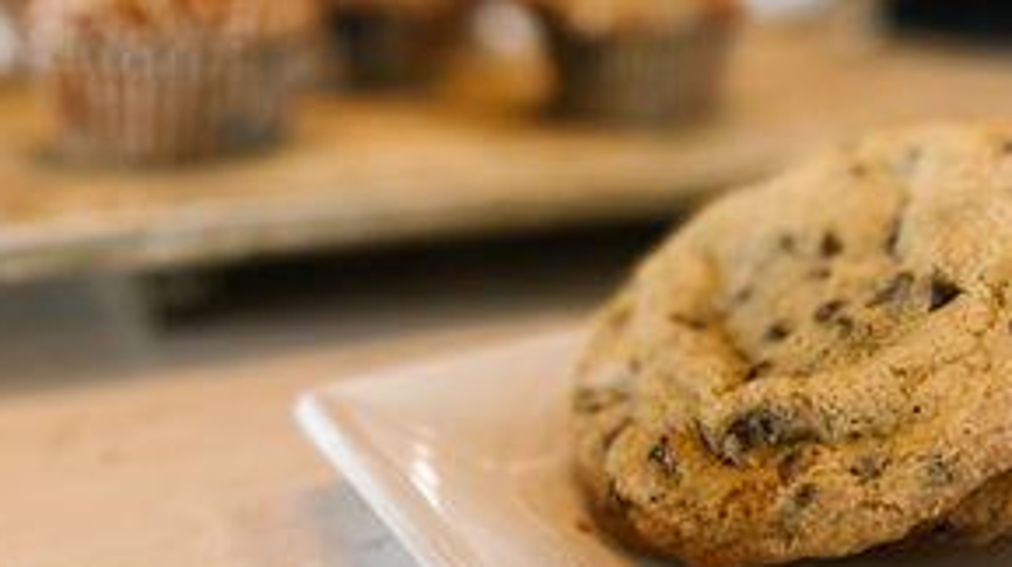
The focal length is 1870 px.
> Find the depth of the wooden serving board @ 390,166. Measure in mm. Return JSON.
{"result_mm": 475}
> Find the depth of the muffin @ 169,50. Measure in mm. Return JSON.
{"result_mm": 465}
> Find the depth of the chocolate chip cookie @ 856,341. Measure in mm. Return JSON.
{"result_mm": 323}
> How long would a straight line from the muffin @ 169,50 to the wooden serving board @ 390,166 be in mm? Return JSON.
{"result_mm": 61}
